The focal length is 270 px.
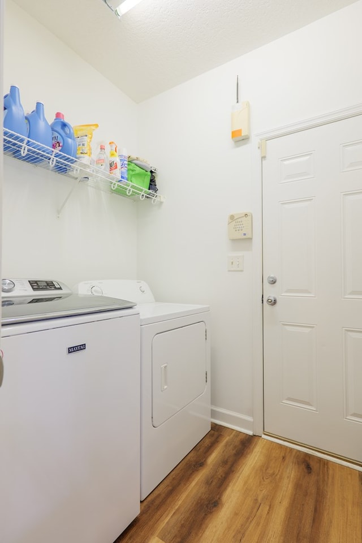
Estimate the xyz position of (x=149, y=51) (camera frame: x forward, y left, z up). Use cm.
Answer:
(192, 23, 158)

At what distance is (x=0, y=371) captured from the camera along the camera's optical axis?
470mm

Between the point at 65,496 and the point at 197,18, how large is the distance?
2490 mm

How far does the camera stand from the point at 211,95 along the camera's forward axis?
2072 millimetres

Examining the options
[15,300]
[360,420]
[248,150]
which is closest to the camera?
[15,300]

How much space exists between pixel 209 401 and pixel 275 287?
91cm

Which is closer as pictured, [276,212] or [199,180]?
[276,212]

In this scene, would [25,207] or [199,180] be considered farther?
[199,180]

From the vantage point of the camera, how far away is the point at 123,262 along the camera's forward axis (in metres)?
2.35

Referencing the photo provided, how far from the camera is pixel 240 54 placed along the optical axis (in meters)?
1.93

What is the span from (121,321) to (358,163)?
1573 mm

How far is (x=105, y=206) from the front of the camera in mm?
2178

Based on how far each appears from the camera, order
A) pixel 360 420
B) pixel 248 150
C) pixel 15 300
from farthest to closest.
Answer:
pixel 248 150
pixel 360 420
pixel 15 300

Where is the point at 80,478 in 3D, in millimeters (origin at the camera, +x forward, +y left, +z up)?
(925, 347, -716)

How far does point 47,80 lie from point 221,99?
1208mm

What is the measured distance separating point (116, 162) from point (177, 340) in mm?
1305

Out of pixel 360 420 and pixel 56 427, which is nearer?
pixel 56 427

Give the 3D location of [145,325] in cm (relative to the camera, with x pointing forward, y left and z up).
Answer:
(129, 17, -26)

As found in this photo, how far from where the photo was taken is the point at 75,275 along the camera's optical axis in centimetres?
191

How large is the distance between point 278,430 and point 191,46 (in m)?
2.69

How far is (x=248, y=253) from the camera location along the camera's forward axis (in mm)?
1897

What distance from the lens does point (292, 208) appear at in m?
1.74

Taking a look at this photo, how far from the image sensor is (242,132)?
1.87m
